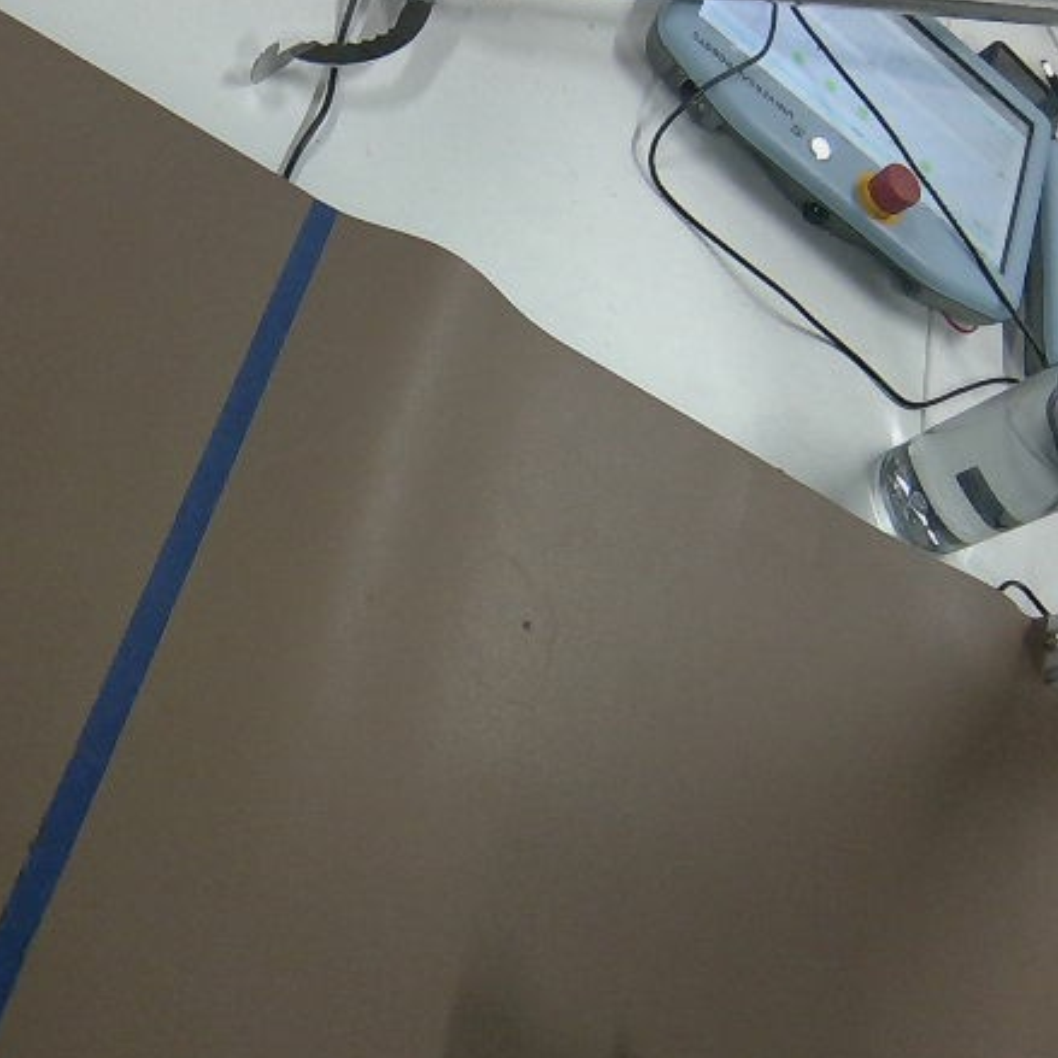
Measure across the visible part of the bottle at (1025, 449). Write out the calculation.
True size ≈ 6.5 cm
Edge pixels: (999, 394), (1054, 509)
Apparent size = √((1054 - 999)² + (509 - 394)²) = 127 px
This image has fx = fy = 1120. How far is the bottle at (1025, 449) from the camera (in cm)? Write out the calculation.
Depth = focal length × true size / apparent size = 1120 × 6.5 / 127 = 57.3 cm
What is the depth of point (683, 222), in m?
0.649
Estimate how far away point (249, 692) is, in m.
0.332
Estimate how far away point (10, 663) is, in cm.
30.6
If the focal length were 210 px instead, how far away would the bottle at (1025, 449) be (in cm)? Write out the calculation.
Depth = focal length × true size / apparent size = 210 × 6.5 / 127 = 10.7 cm
